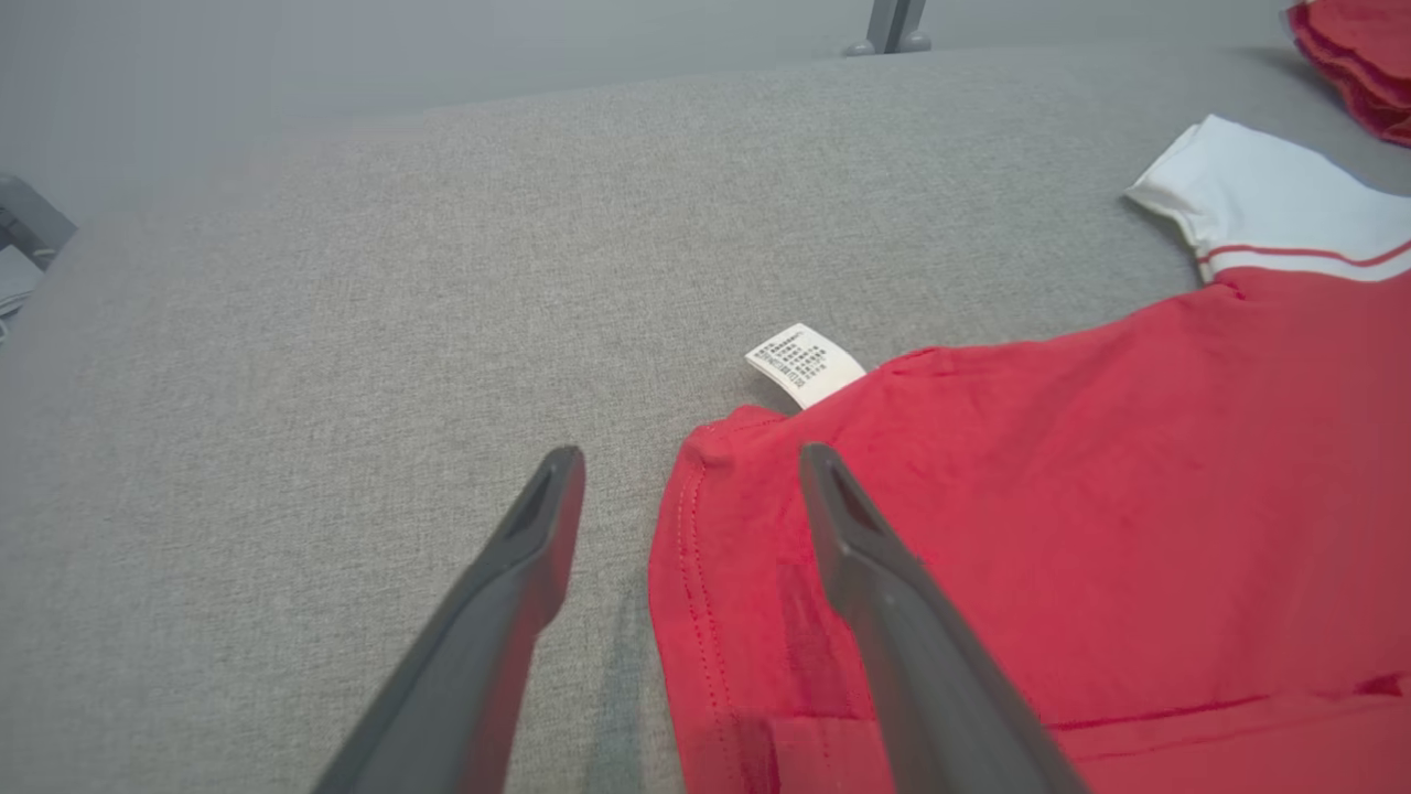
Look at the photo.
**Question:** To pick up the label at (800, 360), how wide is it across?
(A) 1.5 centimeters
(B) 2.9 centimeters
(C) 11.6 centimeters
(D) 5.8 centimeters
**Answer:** (B) 2.9 centimeters

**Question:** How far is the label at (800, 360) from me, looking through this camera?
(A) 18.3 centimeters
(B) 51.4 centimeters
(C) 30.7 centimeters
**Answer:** (A) 18.3 centimeters

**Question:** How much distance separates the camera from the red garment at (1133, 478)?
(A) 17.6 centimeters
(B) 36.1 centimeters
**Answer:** (A) 17.6 centimeters

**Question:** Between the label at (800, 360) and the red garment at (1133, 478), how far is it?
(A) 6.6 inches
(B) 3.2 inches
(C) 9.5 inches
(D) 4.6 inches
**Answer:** (D) 4.6 inches

